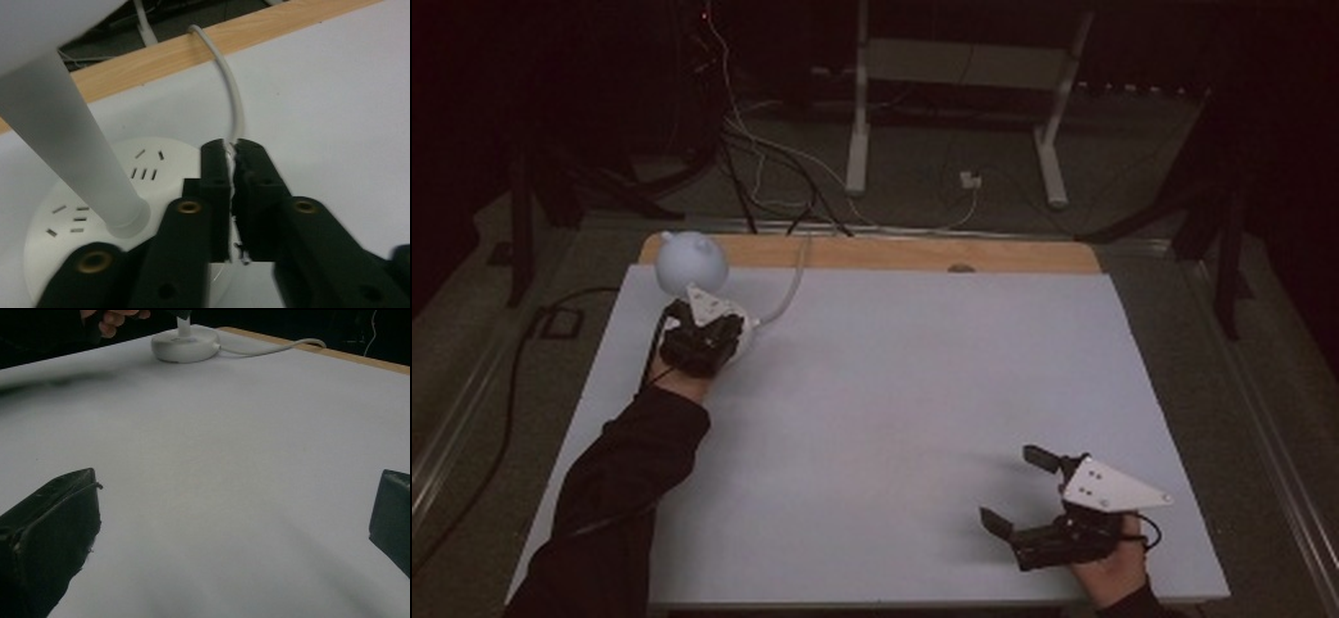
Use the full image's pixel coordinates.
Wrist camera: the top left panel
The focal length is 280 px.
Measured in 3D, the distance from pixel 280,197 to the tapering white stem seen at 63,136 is 0.069 m.
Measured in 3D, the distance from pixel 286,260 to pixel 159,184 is 0.101 m.
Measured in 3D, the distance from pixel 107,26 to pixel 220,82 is 1.635 m.
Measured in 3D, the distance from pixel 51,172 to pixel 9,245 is 0.057 m.
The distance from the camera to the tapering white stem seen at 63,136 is 0.088 m.
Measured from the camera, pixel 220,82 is 0.252 m away.
